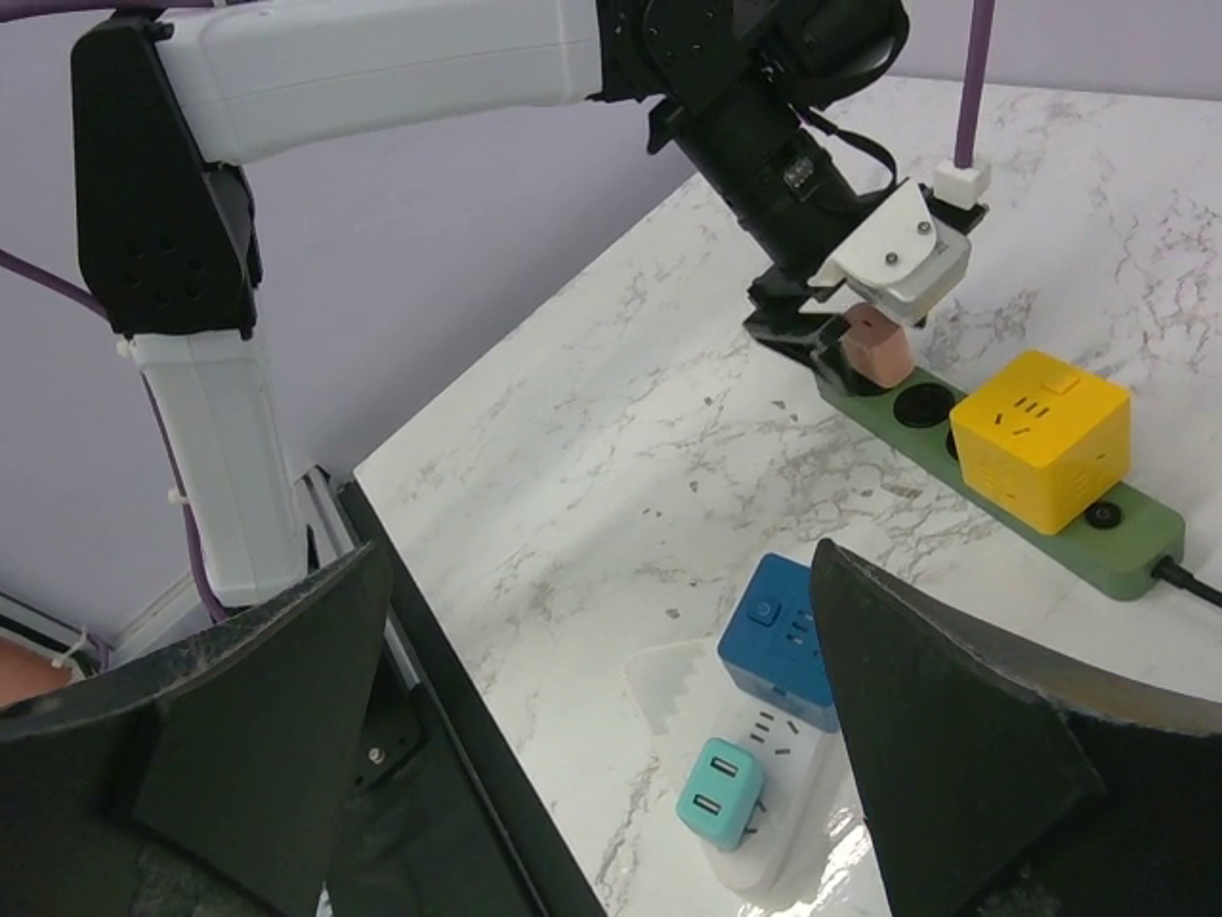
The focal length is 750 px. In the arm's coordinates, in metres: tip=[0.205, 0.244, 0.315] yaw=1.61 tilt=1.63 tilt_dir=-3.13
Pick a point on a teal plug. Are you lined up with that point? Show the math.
Teal plug: at (718, 797)
Spot straight below the gripper: (886, 912)
Gap right in the picture ≈ -0.051 m
Gap up in the picture ≈ 0.036 m
Picture right, in the arm's axes = (cos(yaw), sin(yaw)) = (cos(1.61), sin(1.61)) = (-0.039, 0.999)
Picture up, in the arm's axes = (-sin(yaw), cos(yaw)) = (-0.999, -0.039)
Move = gap right * picture right + gap up * picture up = -0.051 * (-0.039, 0.999) + 0.036 * (-0.999, -0.039) = (-0.034, -0.052) m
New position = tip + move = (0.205, 0.244) + (-0.034, -0.052) = (0.171, 0.192) m
Distance to move = sqrt((-0.034)^2 + (-0.052)^2) = 0.062 m
Lined up (within 0.02 m)? 0.062 >= 0.02, so no
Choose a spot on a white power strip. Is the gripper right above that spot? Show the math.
White power strip: at (690, 702)
Spot straight below the gripper: (886, 912)
Gap right in the picture ≈ -0.071 m
Gap up in the picture ≈ 0.101 m
Picture right, in the arm's axes = (cos(yaw), sin(yaw)) = (cos(1.61), sin(1.61)) = (-0.039, 0.999)
Picture up, in the arm's axes = (-sin(yaw), cos(yaw)) = (-0.999, -0.039)
Move = gap right * picture right + gap up * picture up = -0.071 * (-0.039, 0.999) + 0.101 * (-0.999, -0.039) = (-0.098, -0.075) m
New position = tip + move = (0.205, 0.244) + (-0.098, -0.075) = (0.107, 0.169) m
Distance to move = sqrt((-0.098)^2 + (-0.075)^2) = 0.123 m
Lined up (within 0.02 m)? 0.123 >= 0.02, so no
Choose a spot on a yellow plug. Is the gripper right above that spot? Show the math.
Yellow plug: at (1041, 434)
Spot straight below the gripper: (886, 912)
Gap right in the picture ≈ 0.137 m
Gap up in the picture ≈ 0.167 m
Picture right, in the arm's axes = (cos(yaw), sin(yaw)) = (cos(1.61), sin(1.61)) = (-0.039, 0.999)
Picture up, in the arm's axes = (-sin(yaw), cos(yaw)) = (-0.999, -0.039)
Move = gap right * picture right + gap up * picture up = 0.137 * (-0.039, 0.999) + 0.167 * (-0.999, -0.039) = (-0.172, 0.130) m
New position = tip + move = (0.205, 0.244) + (-0.172, 0.130) = (0.033, 0.374) m
Distance to move = sqrt((-0.172)^2 + 0.130^2) = 0.216 m
Lined up (within 0.02 m)? 0.216 >= 0.02, so no
